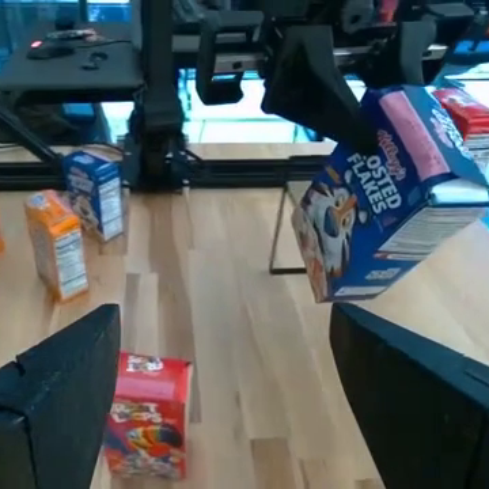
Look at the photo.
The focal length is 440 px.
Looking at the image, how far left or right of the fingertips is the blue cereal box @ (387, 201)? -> Right 0.091 metres.
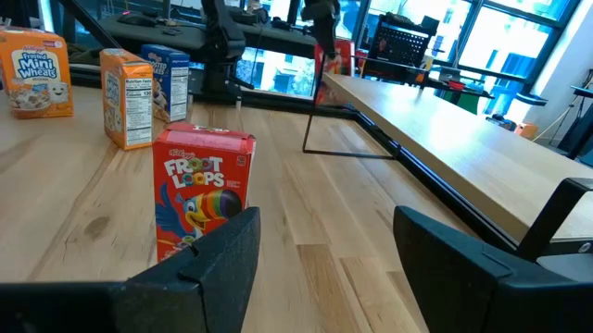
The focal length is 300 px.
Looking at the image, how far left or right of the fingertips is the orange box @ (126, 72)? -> Left 0.237 metres.
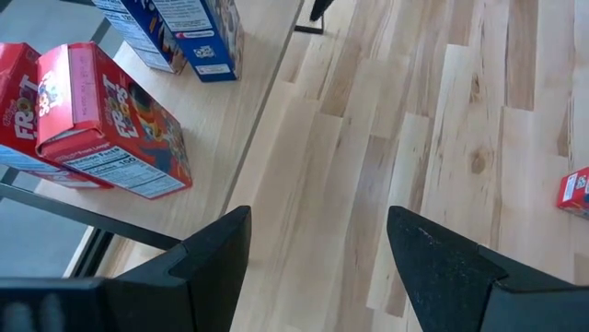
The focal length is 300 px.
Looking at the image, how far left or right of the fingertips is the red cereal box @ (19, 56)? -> Left 0.199 metres.
